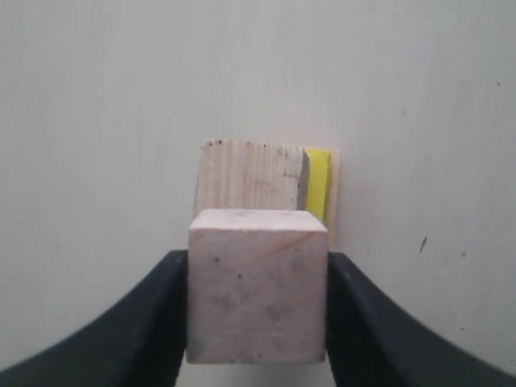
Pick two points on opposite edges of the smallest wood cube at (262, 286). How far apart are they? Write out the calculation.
True size ≈ 3.8 cm
Opposite edges: (188, 285), (325, 288)
Apparent size = √((325 − 188)² + (288 − 285)²) = 137 px
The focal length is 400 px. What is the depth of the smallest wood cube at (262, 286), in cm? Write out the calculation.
Distance from the camera = focal length × true size ÷ apparent size = 400 × 3.8 ÷ 137 = 11.1 cm
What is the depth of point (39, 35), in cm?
44.7
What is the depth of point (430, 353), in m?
0.071
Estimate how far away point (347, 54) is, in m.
0.371
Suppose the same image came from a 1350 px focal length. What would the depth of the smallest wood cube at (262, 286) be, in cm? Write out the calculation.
Distance from the camera = focal length × true size ÷ apparent size = 1350 × 3.8 ÷ 137 = 37.4 cm
